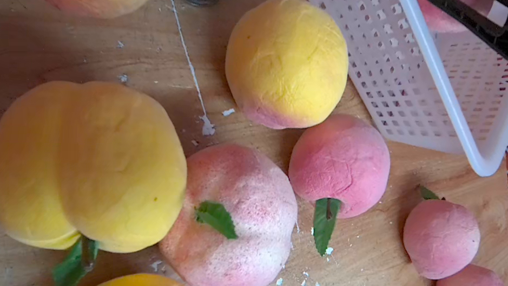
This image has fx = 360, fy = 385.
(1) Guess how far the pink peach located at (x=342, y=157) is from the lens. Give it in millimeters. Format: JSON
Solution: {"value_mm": 250}
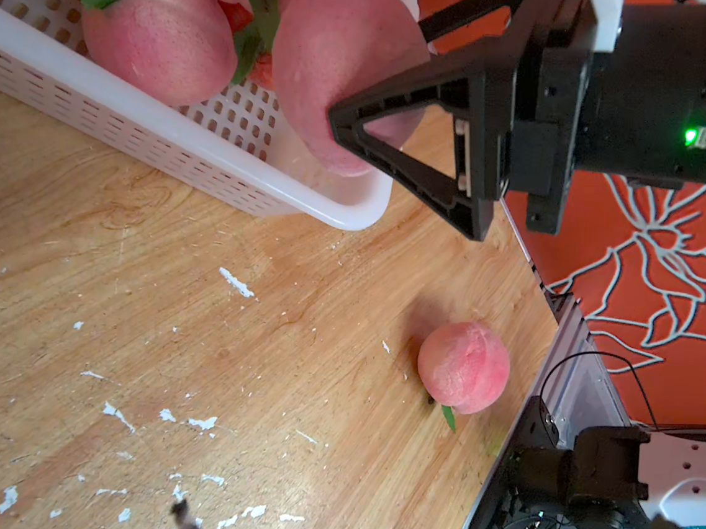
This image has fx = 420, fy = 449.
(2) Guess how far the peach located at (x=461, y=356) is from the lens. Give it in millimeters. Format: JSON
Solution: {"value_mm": 355}
